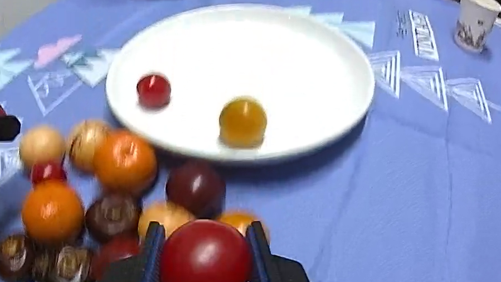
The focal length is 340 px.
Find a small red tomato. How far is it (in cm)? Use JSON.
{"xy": [154, 88], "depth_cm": 30.5}
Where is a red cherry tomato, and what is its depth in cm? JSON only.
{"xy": [207, 257], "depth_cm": 9.8}
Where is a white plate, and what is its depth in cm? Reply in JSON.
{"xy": [312, 78], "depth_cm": 33.8}
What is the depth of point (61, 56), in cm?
43.8
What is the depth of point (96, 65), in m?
0.408
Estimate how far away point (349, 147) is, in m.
0.277
